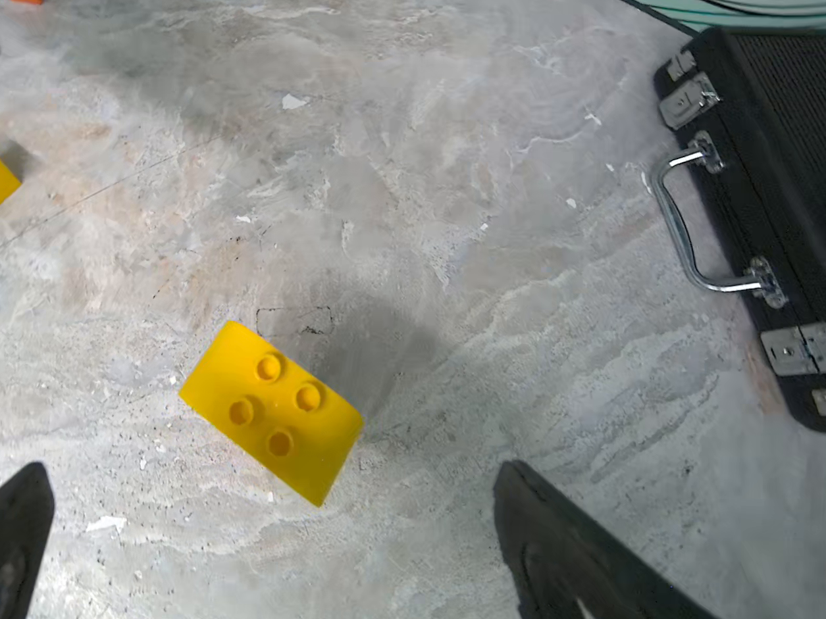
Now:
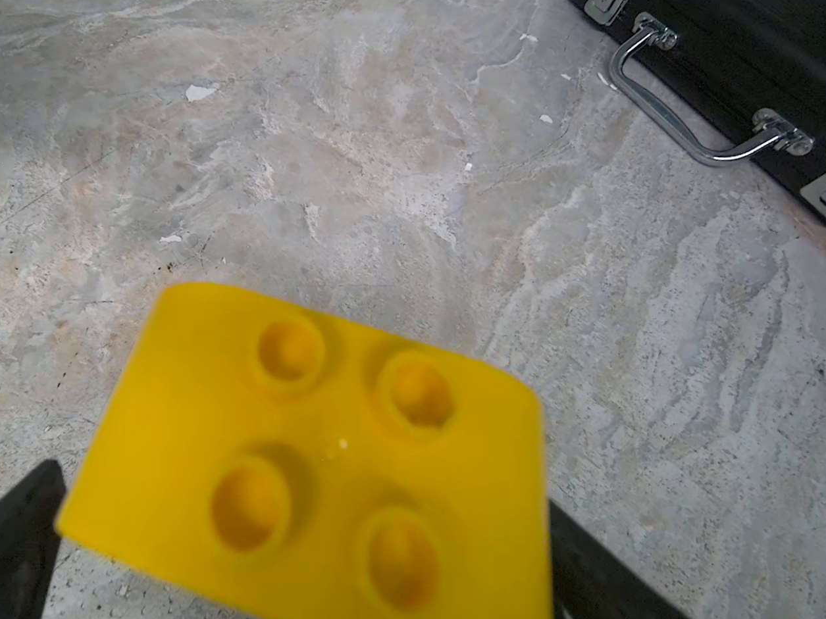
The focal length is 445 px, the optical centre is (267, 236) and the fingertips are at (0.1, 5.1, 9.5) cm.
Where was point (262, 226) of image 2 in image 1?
[308, 228]
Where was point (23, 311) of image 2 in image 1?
[140, 241]
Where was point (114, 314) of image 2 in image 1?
[195, 261]
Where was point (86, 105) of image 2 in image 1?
[207, 92]
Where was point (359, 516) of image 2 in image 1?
[273, 427]
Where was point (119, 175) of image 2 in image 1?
[219, 158]
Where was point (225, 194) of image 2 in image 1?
[289, 195]
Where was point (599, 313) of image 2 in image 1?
[534, 371]
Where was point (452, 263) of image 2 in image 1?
[438, 299]
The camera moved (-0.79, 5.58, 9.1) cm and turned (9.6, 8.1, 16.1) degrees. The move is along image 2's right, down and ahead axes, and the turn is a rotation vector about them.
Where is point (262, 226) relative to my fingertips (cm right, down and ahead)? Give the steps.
In image 1: (308, 228)
Lens distortion: small
Corrected for the turn = (308, 228) rotated by (-9.6, -8.1, -16.1) degrees = (252, 300)
Parallax in y = 300 - 226 = 74 px
Pixels from centre = 300 - 236 = 64 px
Depth = (focal length * move down - pixels from centre * move ahead) / parallax = (445 * 5.58 - 64 * 9.1) / 74 = (2483.1 - 582.4) / 74 = 1900.7 / 74 = 25.7 cm
Right of the camera = (x - centre x) * depth / focal length = (262 - 267) * 25.7 / 445 = -0.3 cm
Down from the camera = (y - centre y) * depth / focal length = (226 - 236) * 25.7 / 445 = -0.6 cm
From the fingertips = (right, down, depth) - fingertips = (-0.3, -0.6, 25.7) - (0.1, 5.1, 9.5) = (-0.4, -5.7, 16.2) cm
Between the fingers? no
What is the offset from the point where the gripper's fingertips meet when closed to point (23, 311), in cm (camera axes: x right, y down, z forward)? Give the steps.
In image 1: (140, 241)
Lens distortion: small
Corrected for the turn = (140, 241) rotated by (-9.6, -8.1, -16.1) degrees = (83, 365)
Parallax in x = 83 - 23 = 60 px
Pixels from centre = 83 - 267 = -184 px
Depth = (focal length * move right - pixels from centre * move ahead) / parallax = (445 * (-0.79) - (-184) * 9.1) / 60 = (-351.55 - (-1674.4)) / 60 = 1322.85 / 60 = 22.0 cm
Right of the camera ~ -12.1 cm
Down from the camera ~ 3.5 cm
From the fingertips = (right, down, depth) - fingertips = (-12.1, 3.5, 22.0) - (0.1, 5.1, 9.5) = (-12.2, -1.6, 12.5) cm
Between the fingers? no
